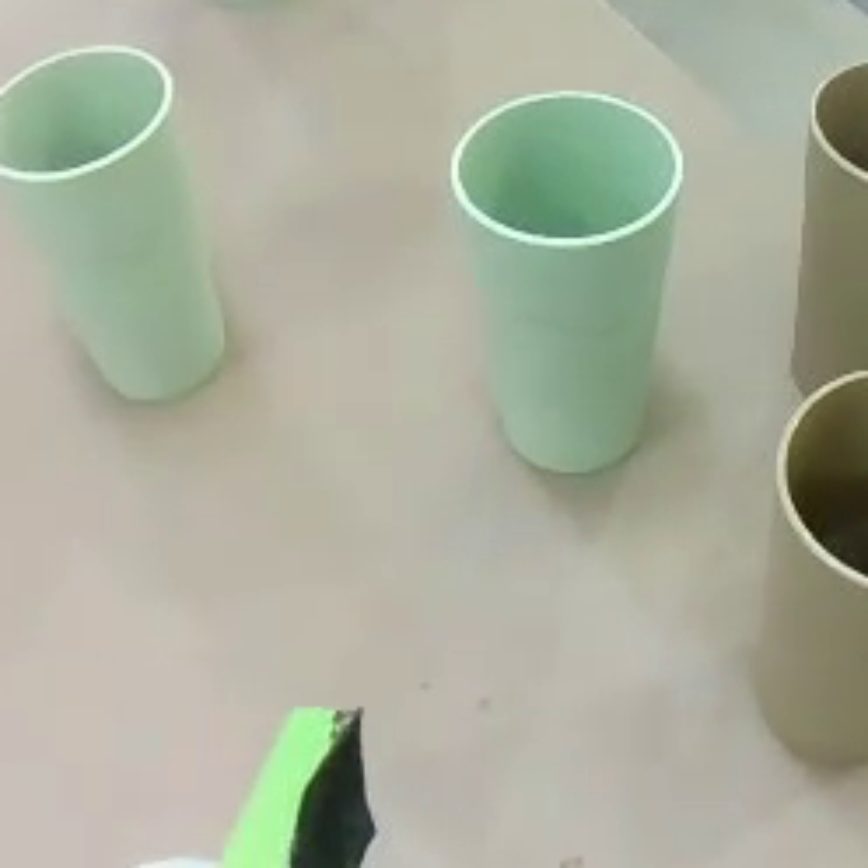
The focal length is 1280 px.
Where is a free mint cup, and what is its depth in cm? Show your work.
Position in the image: (565, 176)
Edge pixels: (567, 96), (567, 470)
Apparent size = 470 - 96 = 374 px
Actual size ≈ 16.3 cm
Depth = focal length · actual size / apparent size = 1280 · 16.3 / 374 = 55.8 cm
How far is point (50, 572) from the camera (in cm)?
57.3
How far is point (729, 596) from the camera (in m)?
0.516
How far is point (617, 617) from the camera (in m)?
0.518
